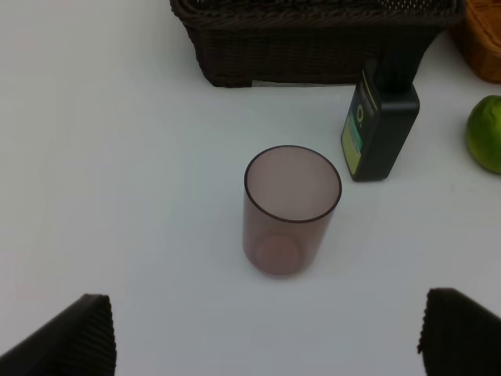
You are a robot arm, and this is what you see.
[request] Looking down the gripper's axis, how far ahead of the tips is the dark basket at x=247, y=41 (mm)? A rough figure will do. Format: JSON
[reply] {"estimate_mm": 409}
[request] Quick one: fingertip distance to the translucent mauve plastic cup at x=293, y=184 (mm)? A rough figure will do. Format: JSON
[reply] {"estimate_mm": 265}
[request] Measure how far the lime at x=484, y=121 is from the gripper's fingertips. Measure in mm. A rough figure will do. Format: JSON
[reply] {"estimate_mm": 434}
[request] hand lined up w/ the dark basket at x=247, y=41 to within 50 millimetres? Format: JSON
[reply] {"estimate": true}
